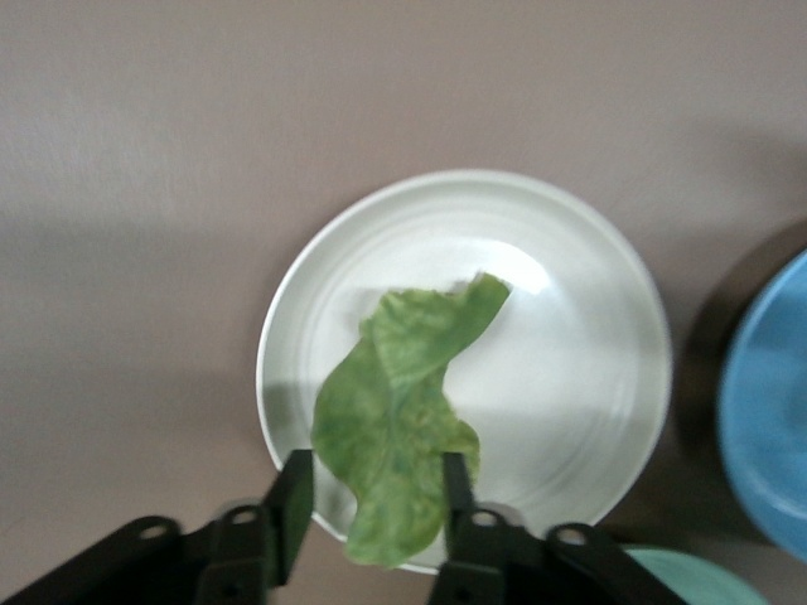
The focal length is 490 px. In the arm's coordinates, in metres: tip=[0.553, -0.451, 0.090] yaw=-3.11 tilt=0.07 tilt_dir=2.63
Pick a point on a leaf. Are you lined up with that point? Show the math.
Leaf: at (397, 422)
Where the gripper would land: (377, 462)
Gap right in the picture ≈ 0.008 m
Gap up in the picture ≈ 0.013 m
Picture right, in the arm's axes = (cos(yaw), sin(yaw)) = (cos(-3.11), sin(-3.11)) = (-1.000, -0.032)
Picture up, in the arm's axes = (-sin(yaw), cos(yaw)) = (0.032, -1.000)
Move = gap right * picture right + gap up * picture up = 0.008 * (-1.000, -0.032) + 0.013 * (0.032, -1.000) = (-0.008, -0.013) m
New position = tip + move = (0.553, -0.451) + (-0.008, -0.013) = (0.545, -0.464) m
Distance to move = sqrt((-0.008)^2 + (-0.013)^2) = 0.015 m
Lined up (within 0.02 m)? 0.015 < 0.02, so yes
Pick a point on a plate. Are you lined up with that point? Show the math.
Plate: at (566, 380)
Where the gripper would land: (377, 462)
Gap right in the picture ≈ 0.097 m
Gap up in the picture ≈ 0.012 m
Picture right, in the arm's axes = (cos(yaw), sin(yaw)) = (cos(-3.11), sin(-3.11)) = (-1.000, -0.032)
Picture up, in the arm's axes = (-sin(yaw), cos(yaw)) = (0.032, -1.000)
Move = gap right * picture right + gap up * picture up = 0.097 * (-1.000, -0.032) + 0.012 * (0.032, -1.000) = (-0.097, -0.015) m
New position = tip + move = (0.553, -0.451) + (-0.097, -0.015) = (0.456, -0.466) m
Distance to move = sqrt((-0.097)^2 + (-0.015)^2) = 0.098 m
Lined up (within 0.02 m)? 0.098 >= 0.02, so no
